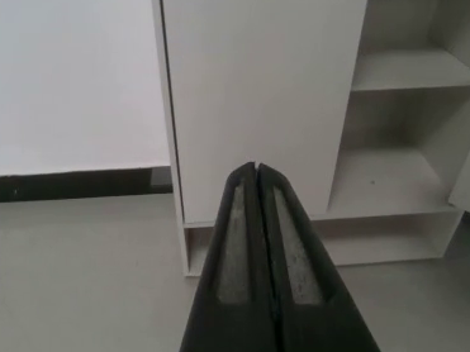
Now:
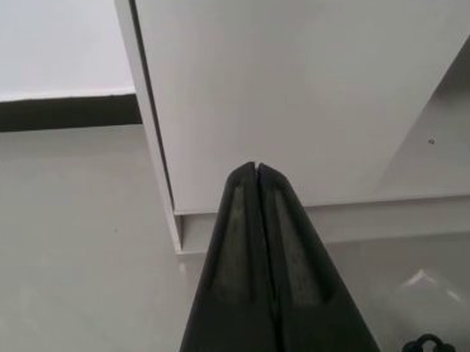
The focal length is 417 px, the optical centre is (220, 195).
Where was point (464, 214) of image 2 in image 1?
[413, 244]
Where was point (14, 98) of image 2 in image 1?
[65, 169]
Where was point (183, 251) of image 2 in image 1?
[190, 272]
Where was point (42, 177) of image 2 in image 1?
[80, 228]
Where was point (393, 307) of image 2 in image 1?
[362, 314]
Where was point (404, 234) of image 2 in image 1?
[367, 260]
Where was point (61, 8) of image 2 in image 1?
[108, 102]
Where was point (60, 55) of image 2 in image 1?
[102, 136]
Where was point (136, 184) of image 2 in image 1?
[153, 231]
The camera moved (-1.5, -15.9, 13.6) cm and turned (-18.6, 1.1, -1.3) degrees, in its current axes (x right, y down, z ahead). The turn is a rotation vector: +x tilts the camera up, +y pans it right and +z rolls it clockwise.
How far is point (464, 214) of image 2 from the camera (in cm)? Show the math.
Match in image 1: (413, 244)
Lens distortion: small
With the camera's turn undone = (413, 244) rotated by (18.6, -1.1, 1.3) degrees = (406, 112)
Disparity in y = 112 − 214 = -102 px
Pixels from centre = 112 − 195 = -83 px
Depth = (focal length × move down − pixels from centre × move ahead) / disparity = (417 × (-15.9) − (-83) × 13.6) / (-102) = (-6630.3 − (-1128.8)) / (-102) = -5501.5 / (-102) = 53.9 cm
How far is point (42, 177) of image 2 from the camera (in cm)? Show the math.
Match in image 1: (80, 228)
Lens distortion: small
With the camera's turn undone = (80, 228) rotated by (18.6, -1.1, 1.3) degrees = (68, 87)
Disparity in y = 87 − 177 = -90 px
Pixels from centre = 87 − 195 = -108 px
Depth = (focal length × move down − pixels from centre × move ahead) / disparity = (417 × (-15.9) − (-108) × 13.6) / (-90) = (-6630.3 − (-1468.8)) / (-90) = -5161.5 / (-90) = 57.4 cm
